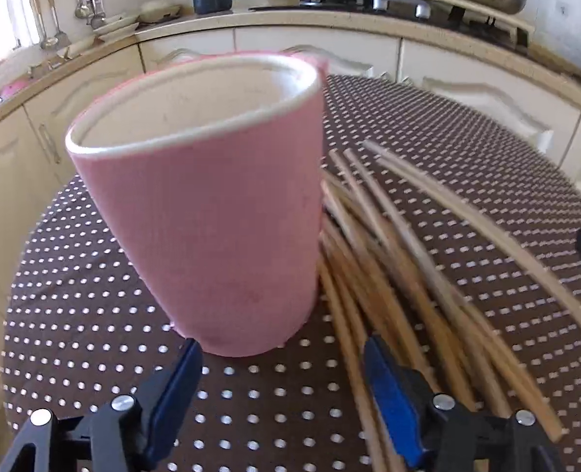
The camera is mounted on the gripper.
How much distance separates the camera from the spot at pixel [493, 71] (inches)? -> About 17.8 in.
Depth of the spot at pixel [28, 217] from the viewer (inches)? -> 26.3 in or so.
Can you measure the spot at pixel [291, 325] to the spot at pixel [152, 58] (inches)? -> Around 41.1 in, point to point.
